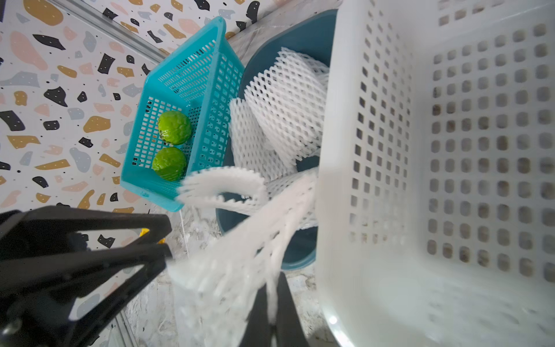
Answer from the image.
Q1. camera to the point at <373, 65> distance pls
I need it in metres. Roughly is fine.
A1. The point at <373, 65> sits 0.14 m from the camera.

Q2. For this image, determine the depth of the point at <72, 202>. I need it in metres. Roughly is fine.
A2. The point at <72, 202> is at a depth of 0.52 m.

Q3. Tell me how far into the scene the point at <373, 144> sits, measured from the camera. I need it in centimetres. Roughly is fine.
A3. Looking through the camera, the point at <373, 144> is about 14 cm away.

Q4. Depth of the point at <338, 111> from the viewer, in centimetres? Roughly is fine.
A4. From the viewpoint of this photo, the point at <338, 111> is 12 cm away.

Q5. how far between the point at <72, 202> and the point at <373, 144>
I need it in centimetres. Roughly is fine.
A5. The Euclidean distance from the point at <72, 202> to the point at <373, 144> measures 73 cm.

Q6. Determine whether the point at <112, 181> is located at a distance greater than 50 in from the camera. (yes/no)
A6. no

